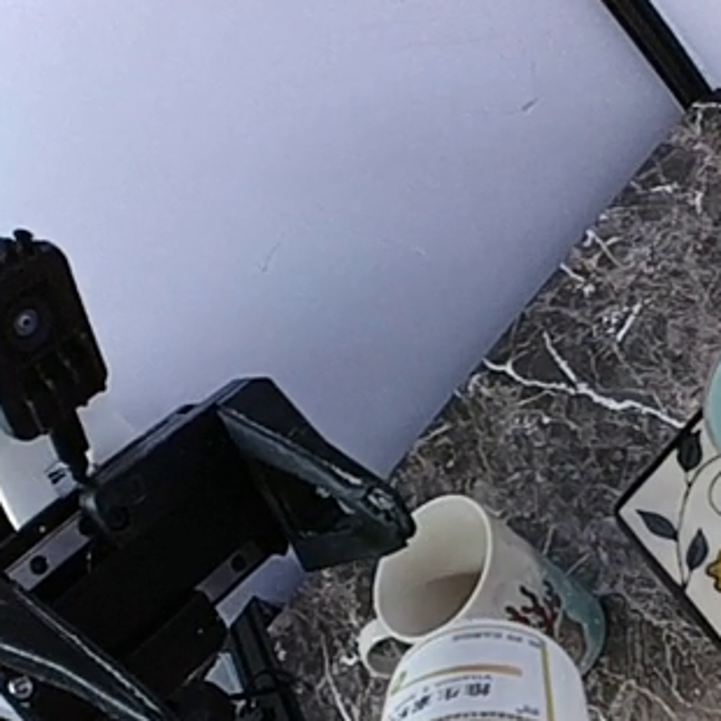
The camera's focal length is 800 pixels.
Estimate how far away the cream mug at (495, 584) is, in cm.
50.3
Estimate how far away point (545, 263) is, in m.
0.802
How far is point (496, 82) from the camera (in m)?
0.689
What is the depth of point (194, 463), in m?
0.239
